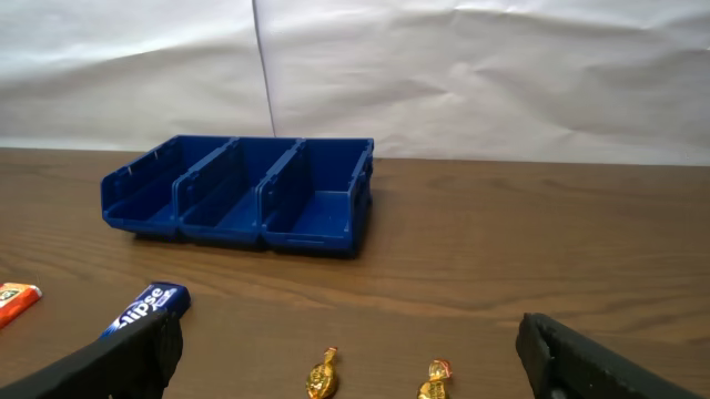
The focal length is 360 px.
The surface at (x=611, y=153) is 0.8 inches above the tabletop.
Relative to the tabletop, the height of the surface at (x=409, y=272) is 0.0 inches.
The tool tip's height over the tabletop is 6.9 inches.
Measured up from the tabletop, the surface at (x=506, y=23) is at 8.0 inches.
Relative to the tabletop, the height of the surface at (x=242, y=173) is 1.5 inches.
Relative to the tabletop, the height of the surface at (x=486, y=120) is 2.8 inches.
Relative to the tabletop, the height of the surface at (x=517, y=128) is 2.3 inches.
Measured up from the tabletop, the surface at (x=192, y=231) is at 1.3 inches.
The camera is 9.9 inches above the tabletop.
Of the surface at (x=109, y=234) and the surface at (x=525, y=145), the surface at (x=109, y=234) is lower.
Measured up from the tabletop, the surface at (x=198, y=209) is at 1.7 inches.
